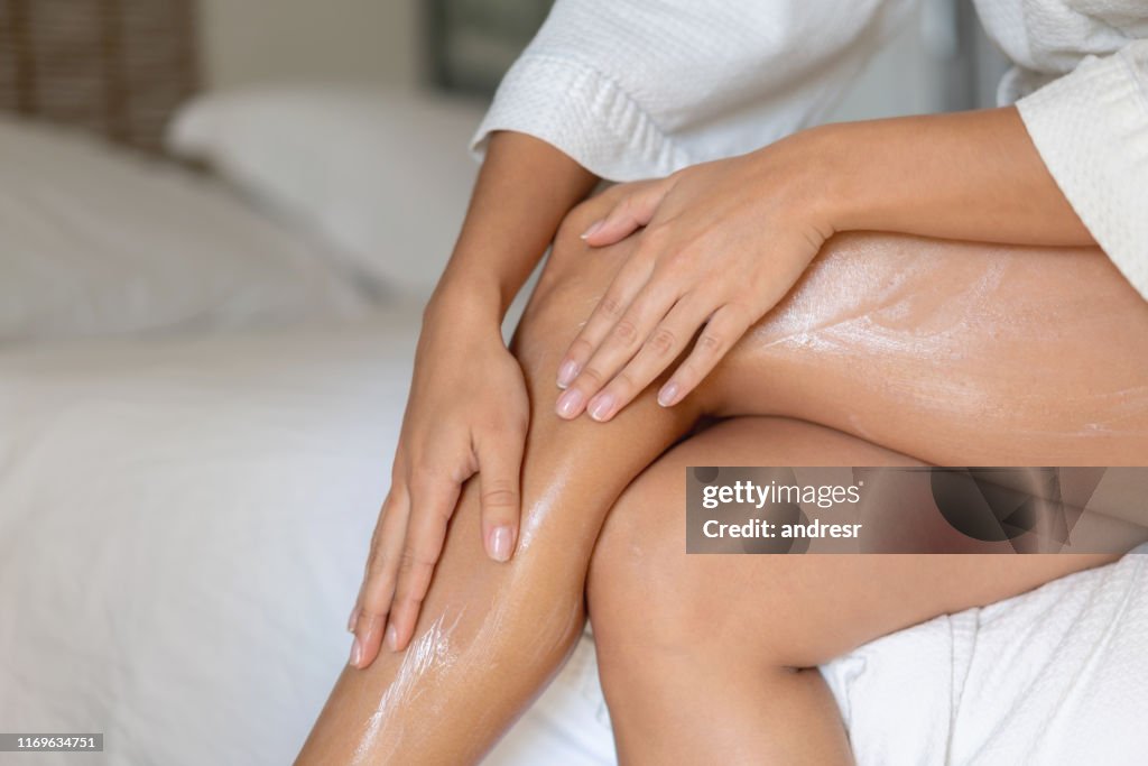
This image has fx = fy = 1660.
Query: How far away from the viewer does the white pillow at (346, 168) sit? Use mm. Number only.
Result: 2089
